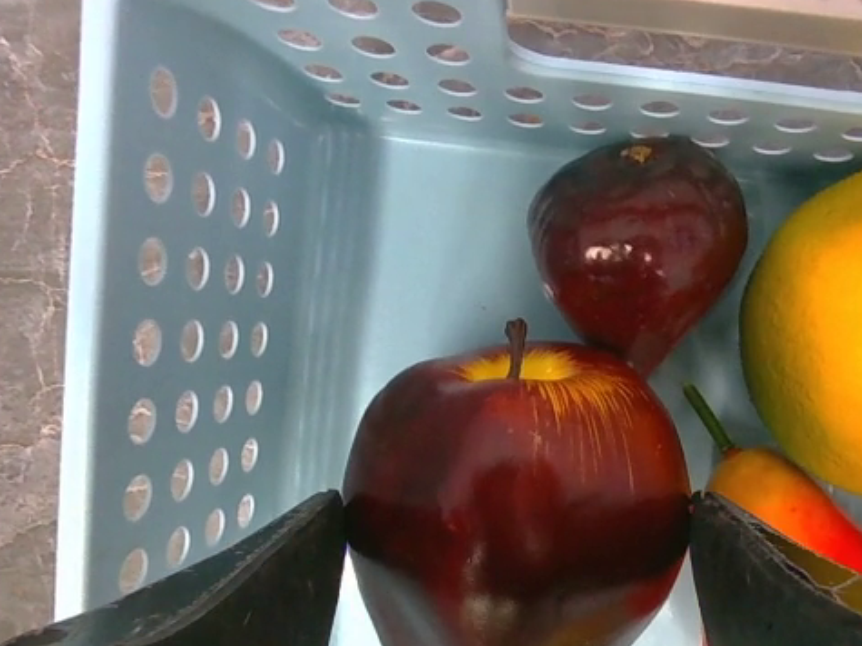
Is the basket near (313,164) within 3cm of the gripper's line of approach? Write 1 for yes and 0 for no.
0
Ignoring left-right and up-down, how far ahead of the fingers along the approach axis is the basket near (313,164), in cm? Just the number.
8.9
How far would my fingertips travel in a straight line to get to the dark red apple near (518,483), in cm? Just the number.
3.1
